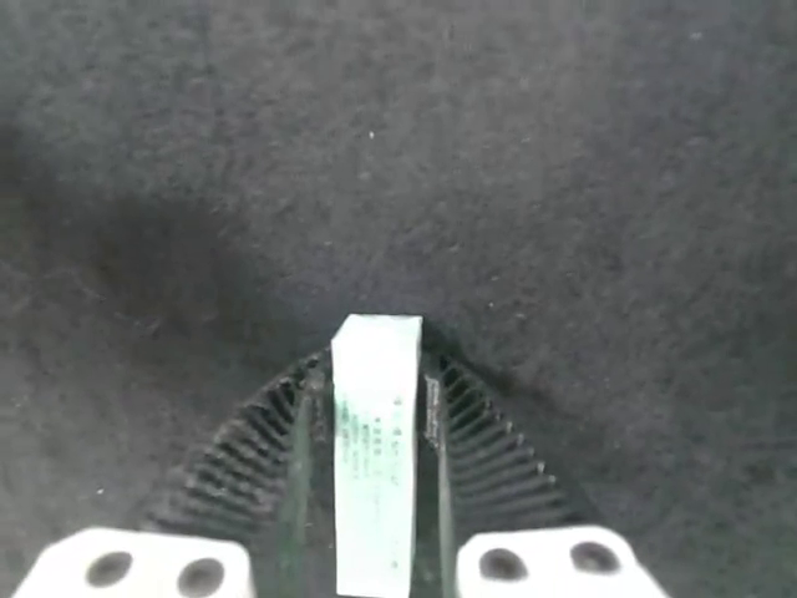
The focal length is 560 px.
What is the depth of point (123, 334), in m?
0.129
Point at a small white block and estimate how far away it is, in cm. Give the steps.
Location: (374, 474)
Edges: (334, 455), (416, 457)
Size in pixels = √((416 − 334)² + (457 − 455)²) = 82 px
Real size ≈ 1.8 cm
Depth = focal length × real size ÷ size in pixels = 560 × 1.8 ÷ 82 = 12.3 cm
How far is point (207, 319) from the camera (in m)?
0.126
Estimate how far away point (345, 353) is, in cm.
11.4
